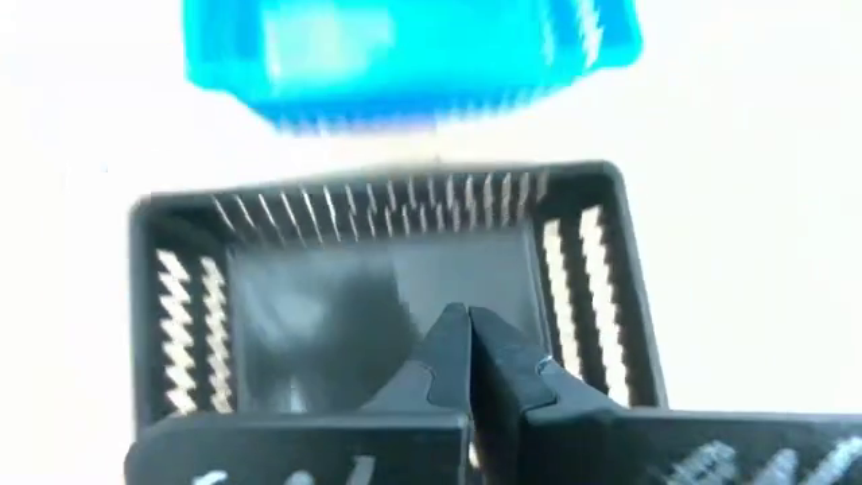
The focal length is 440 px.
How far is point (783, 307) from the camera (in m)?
0.220
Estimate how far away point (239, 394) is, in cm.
16.7
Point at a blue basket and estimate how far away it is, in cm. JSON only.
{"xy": [333, 62], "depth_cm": 19.0}
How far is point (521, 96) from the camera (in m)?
0.178
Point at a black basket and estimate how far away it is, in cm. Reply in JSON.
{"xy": [298, 276], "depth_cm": 17.5}
